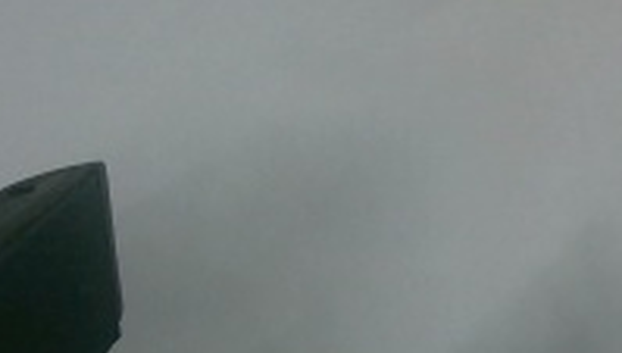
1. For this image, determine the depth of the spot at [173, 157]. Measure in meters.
Roughly 0.151 meters
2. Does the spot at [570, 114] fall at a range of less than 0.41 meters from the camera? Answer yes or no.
Yes
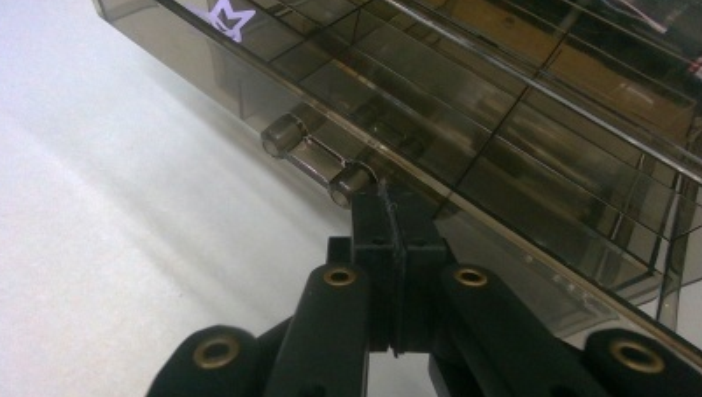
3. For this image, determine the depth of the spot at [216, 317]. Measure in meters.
Roughly 0.162 meters
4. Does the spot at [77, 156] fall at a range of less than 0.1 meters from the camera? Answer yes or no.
No
